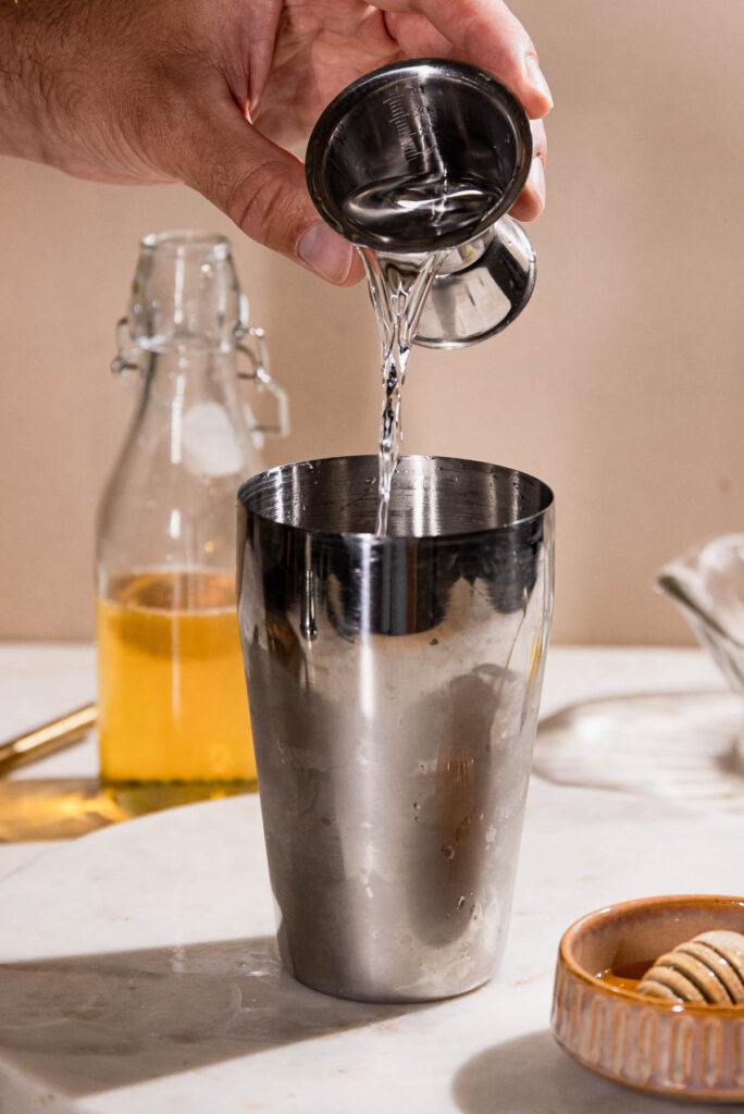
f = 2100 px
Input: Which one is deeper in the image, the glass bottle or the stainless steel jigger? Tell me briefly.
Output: The glass bottle is the farther one.
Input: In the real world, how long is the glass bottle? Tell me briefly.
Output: It's 7.5 inches long.
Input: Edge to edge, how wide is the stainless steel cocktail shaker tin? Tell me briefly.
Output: About 2.9 inches across.
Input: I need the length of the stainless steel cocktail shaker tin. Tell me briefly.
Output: I make the stainless steel cocktail shaker tin about 5.5 inches.
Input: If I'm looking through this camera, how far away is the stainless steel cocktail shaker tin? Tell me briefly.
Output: It's about 20.6 inches away.
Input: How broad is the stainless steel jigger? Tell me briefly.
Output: It's about 2.3 inches across.
